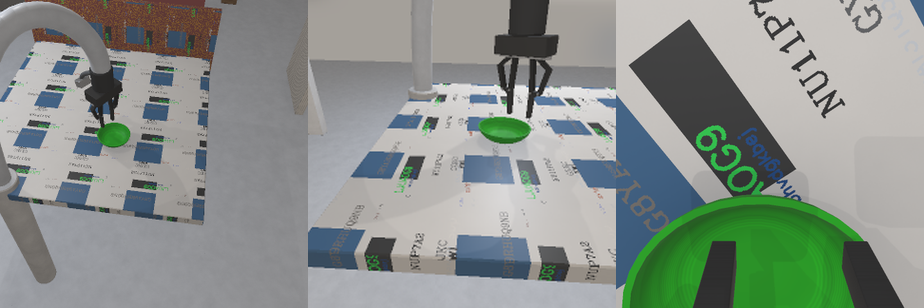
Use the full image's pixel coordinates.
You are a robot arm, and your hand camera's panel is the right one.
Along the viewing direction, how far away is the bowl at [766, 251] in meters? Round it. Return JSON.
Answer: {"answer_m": 0.18}
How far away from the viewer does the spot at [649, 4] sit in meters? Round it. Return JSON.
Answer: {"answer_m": 0.15}
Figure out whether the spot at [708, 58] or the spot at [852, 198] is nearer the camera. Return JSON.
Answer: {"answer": "spot at [708, 58]"}
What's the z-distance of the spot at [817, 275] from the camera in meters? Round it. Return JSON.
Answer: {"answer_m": 0.19}
